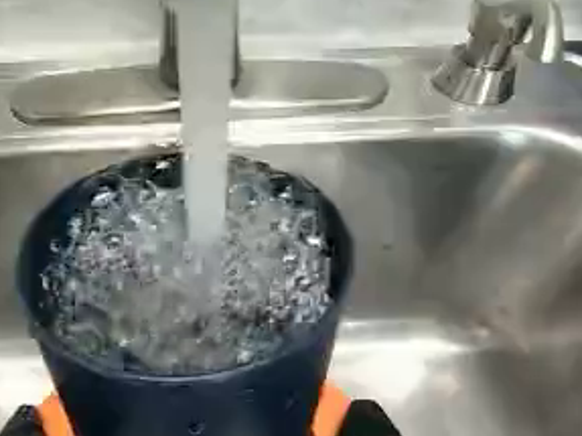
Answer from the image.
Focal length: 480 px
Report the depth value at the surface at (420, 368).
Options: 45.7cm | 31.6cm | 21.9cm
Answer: 45.7cm
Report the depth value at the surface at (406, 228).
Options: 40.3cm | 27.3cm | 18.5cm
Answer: 40.3cm
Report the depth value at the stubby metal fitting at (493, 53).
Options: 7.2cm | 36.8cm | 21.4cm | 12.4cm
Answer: 36.8cm
